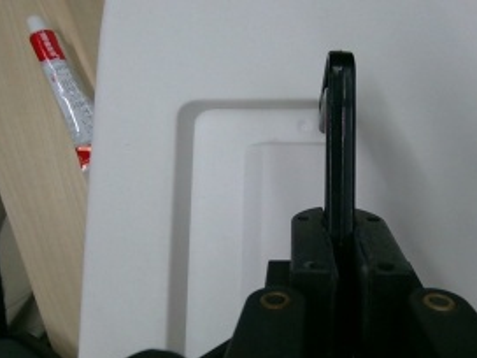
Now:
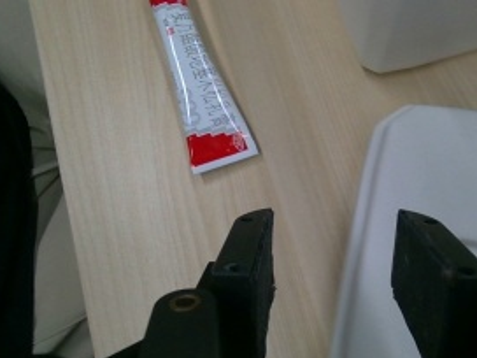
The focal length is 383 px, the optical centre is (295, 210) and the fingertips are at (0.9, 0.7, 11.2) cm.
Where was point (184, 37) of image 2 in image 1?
[64, 82]
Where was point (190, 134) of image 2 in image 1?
[78, 144]
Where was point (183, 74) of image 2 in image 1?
[69, 106]
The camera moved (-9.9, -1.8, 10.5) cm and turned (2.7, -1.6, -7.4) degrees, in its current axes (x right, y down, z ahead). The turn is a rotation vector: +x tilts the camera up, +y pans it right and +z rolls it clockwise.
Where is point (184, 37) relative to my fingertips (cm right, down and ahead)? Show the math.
Match in image 1: (64, 82)
Lens distortion: small
Corrected for the turn = (64, 82) rotated by (-2.7, 1.6, 7.4) degrees = (98, 77)
Disparity in x = 98 − 184 = -86 px
Pixels from centre = 98 − 295 = -197 px
Depth = (focal length × move right − pixels from centre × move ahead) ÷ disparity = (383 × (-9.9) − (-197) × 10.5) ÷ (-86) = (-3791.7 − (-2068.5)) ÷ (-86) = -1723.2 ÷ (-86) = 20.0 cm
Right of the camera = (x − centre x) × depth ÷ focal length = (184 − 295) × 20.0 ÷ 383 = -5.8 cm
Down from the camera = (y − centre y) × depth ÷ focal length = (37 − 210) × 20.0 ÷ 383 = -9.0 cm
Offset = (right, down, depth) − fingertips = (-5.8, -9.0, 20.0) − (0.9, 0.7, 11.2) = (-6.7, -9.7, 8.8) cm
Between the fingers? no
